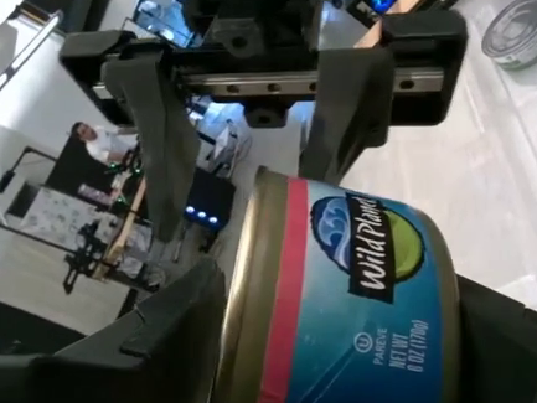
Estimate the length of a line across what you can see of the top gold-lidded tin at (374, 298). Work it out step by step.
True size ≈ 4.5 cm
Opposite edges: (231, 298), (458, 298)
Size in pixels = 458 - 231 = 227 px
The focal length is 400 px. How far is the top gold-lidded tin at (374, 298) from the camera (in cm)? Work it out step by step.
Distance from the camera = focal length × true size / size in pixels = 400 × 4.5 / 227 = 7.9 cm
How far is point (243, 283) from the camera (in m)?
0.08
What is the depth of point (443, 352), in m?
0.08
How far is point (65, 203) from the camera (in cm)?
350.0
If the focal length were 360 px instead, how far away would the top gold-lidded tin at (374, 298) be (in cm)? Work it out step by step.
Distance from the camera = focal length × true size / size in pixels = 360 × 4.5 / 227 = 7.1 cm
